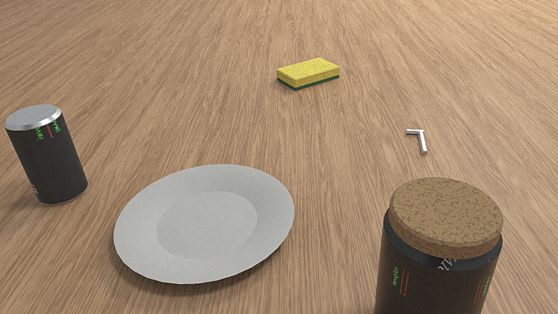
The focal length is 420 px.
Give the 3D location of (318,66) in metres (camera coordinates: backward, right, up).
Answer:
(-0.873, 0.082, 0.187)

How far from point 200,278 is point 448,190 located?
0.835ft

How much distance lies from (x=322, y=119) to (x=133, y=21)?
93.0 cm

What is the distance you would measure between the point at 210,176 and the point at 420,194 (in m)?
0.340

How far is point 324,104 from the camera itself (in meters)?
0.781

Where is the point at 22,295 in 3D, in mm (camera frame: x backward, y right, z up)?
(-439, -268, -145)

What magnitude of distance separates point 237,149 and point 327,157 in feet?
0.468

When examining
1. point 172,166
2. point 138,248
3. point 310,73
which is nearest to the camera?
point 138,248

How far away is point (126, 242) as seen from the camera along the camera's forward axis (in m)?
0.477

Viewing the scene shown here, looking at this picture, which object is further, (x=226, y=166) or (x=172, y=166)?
(x=172, y=166)

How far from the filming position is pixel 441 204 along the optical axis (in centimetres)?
29.6

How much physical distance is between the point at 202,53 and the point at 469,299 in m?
0.918

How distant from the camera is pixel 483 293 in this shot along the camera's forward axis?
295mm

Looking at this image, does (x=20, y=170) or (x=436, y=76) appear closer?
(x=20, y=170)

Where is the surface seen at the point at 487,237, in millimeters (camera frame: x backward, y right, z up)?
(-267, 132, -51)

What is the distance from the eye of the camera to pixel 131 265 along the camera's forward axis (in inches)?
17.48

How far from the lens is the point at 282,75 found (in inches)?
33.88

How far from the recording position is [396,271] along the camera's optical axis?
0.300 metres

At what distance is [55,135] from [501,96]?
733mm

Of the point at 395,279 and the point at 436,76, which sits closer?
the point at 395,279

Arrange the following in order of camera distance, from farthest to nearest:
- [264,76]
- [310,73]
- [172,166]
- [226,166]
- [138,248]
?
[264,76], [310,73], [172,166], [226,166], [138,248]

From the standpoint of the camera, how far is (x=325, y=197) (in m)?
0.549

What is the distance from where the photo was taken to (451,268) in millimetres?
272
